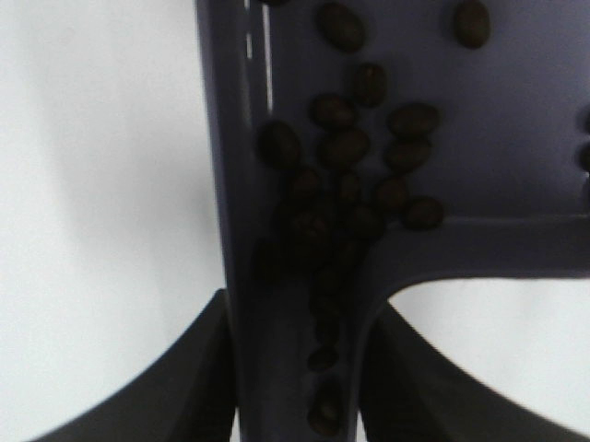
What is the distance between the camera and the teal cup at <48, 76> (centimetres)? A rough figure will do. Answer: not in this picture
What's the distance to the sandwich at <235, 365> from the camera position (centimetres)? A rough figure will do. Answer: not visible
The beans at <345, 175> closer than 6.8 cm to the lens? Reply YES or NO. Answer: NO
